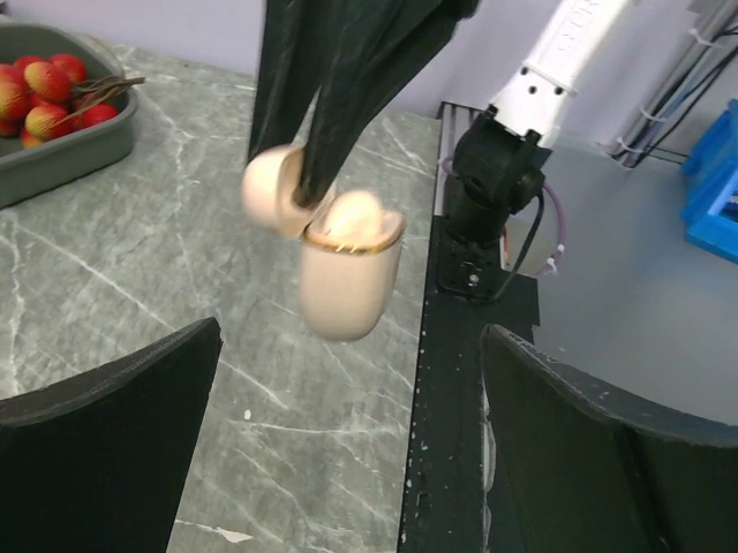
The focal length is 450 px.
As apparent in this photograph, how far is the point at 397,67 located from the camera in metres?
0.136

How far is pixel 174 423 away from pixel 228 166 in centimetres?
48.2

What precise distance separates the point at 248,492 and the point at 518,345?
28.2 centimetres

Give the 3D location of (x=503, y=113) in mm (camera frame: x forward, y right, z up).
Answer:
(409, 124, 151)

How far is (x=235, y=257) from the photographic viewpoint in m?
0.463

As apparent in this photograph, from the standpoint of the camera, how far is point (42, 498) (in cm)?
7.0

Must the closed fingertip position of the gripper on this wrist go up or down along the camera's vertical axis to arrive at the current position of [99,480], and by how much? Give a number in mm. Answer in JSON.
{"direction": "down", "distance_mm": 20}

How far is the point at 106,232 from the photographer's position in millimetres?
456

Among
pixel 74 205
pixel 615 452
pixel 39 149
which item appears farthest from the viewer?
pixel 74 205

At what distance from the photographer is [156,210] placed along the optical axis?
1.594ft

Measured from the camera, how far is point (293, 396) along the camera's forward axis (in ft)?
1.252

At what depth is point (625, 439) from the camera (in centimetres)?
6.5

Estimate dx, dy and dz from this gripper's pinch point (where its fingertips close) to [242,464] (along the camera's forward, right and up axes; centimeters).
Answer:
(19.2, -8.9, -12.3)

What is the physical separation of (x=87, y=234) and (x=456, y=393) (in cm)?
39.3

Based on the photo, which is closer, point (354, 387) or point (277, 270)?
point (354, 387)

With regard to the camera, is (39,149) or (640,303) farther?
(640,303)

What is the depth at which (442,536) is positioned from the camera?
33.1 cm

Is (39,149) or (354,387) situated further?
(39,149)

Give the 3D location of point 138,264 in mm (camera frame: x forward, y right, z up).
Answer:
(438, -223, 15)

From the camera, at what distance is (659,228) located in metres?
0.612

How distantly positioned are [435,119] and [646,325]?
0.450m

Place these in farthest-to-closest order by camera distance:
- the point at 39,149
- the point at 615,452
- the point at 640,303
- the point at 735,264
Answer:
1. the point at 735,264
2. the point at 640,303
3. the point at 39,149
4. the point at 615,452

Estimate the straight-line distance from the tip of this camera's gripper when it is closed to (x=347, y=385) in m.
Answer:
0.258

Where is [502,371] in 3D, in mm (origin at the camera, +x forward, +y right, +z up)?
(124, 37, -25)

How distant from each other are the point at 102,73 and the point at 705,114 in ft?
2.738

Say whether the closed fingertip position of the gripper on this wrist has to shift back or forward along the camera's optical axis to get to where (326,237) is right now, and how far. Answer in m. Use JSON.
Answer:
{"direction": "back", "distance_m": 0.043}

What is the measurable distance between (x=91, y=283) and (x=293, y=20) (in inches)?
15.65
